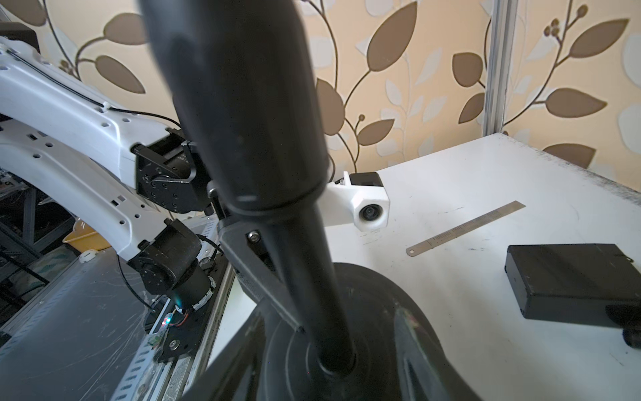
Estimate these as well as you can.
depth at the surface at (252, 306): 39.0 cm
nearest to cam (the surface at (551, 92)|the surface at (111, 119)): the surface at (111, 119)
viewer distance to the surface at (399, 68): 55.2 cm
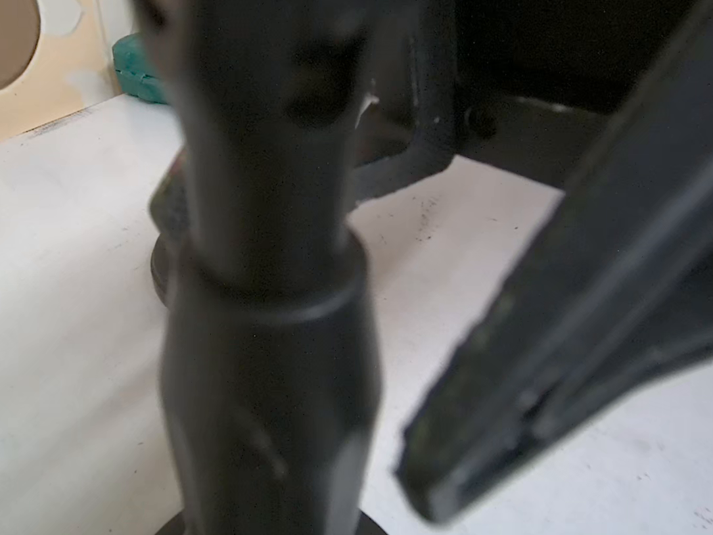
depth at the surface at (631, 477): 20.4 cm
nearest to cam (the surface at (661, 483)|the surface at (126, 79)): the surface at (661, 483)
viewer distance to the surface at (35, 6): 39.8 cm
